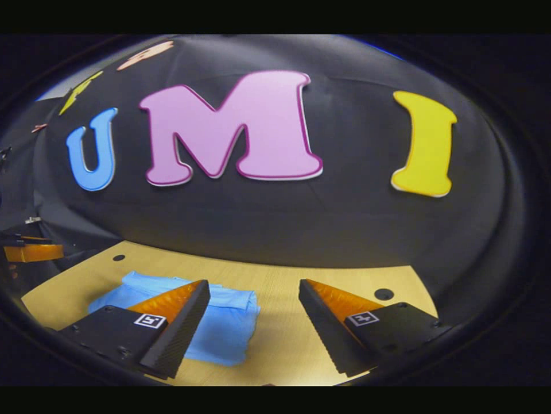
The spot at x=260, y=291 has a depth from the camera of 39.0 cm.
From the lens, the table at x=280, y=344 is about 22.1 cm away.
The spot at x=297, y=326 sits 27.1 cm from the camera.
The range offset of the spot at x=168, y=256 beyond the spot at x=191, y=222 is 9.5 cm.
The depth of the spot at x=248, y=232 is 40.9 cm.
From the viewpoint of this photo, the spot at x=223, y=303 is 31.2 cm away.
